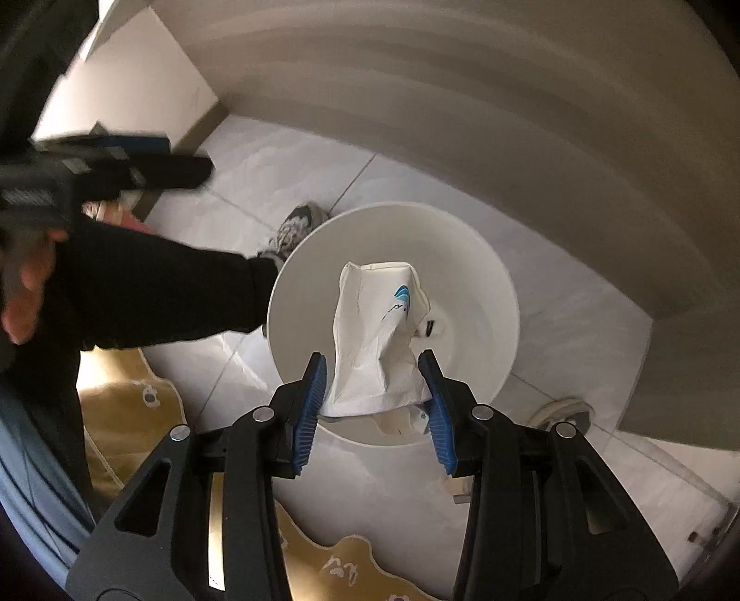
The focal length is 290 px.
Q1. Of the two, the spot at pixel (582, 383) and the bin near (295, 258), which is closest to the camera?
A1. bin near (295, 258)

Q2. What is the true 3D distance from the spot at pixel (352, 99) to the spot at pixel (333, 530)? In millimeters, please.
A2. 859

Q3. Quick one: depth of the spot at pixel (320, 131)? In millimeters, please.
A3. 657

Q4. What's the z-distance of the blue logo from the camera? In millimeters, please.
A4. 119

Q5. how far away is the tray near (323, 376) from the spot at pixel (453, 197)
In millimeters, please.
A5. Tray not found.

